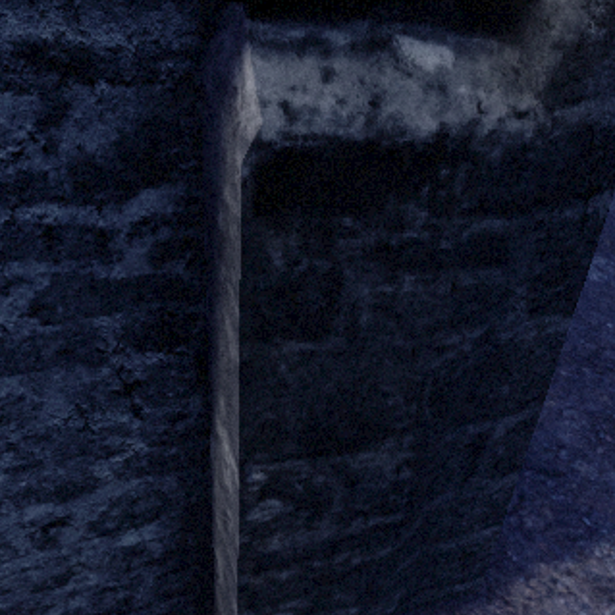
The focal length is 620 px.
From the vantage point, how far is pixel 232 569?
100 inches

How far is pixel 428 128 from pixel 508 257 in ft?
1.73

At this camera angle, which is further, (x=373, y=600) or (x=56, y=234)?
(x=373, y=600)

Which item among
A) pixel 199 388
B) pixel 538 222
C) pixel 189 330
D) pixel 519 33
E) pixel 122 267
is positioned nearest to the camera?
pixel 519 33

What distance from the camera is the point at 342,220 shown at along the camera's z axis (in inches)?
64.8

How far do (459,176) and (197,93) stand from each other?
0.74 meters

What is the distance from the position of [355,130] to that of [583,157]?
744mm

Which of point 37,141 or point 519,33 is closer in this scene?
point 519,33

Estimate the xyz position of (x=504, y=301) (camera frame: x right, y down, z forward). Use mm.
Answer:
(667, -22, 1985)

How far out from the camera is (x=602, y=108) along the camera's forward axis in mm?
1663

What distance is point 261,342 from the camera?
1825mm

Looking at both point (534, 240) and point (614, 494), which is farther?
point (614, 494)

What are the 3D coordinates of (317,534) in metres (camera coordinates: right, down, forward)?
(0.06, 0.85, 2.40)

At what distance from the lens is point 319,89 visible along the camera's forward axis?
4.92 ft

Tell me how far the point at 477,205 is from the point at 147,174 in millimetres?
925

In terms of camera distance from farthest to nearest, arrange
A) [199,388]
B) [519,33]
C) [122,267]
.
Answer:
[199,388]
[122,267]
[519,33]

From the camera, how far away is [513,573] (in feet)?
10.7

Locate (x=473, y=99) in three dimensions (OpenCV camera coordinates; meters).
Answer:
(0.45, -0.56, 1.58)

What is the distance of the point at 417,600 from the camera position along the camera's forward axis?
3.06 metres

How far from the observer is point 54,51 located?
62.5 inches

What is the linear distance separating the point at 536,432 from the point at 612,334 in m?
1.66

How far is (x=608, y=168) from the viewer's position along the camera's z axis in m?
1.82

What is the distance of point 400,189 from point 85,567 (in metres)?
1.99
